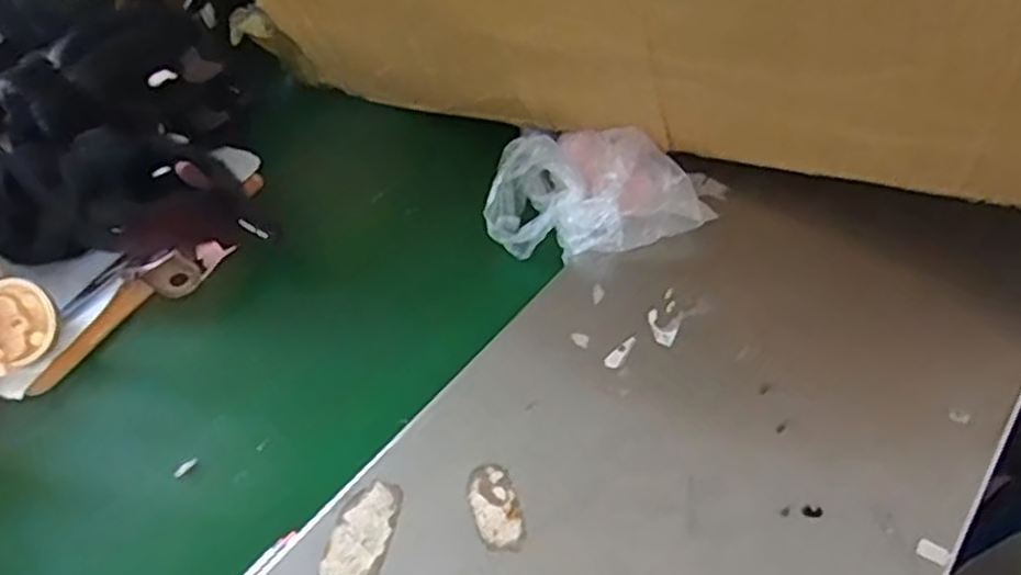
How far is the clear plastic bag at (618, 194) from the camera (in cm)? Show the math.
Opposite edges: (485, 201), (724, 186)
Real size ≈ 15.1 cm
Size in the image = sqrt((724 - 485)^2 + (201 - 186)^2) = 239 px
Focal length ≈ 770 px
Depth = focal length * real size / size in the image = 770 * 15.1 / 239 = 48.6 cm
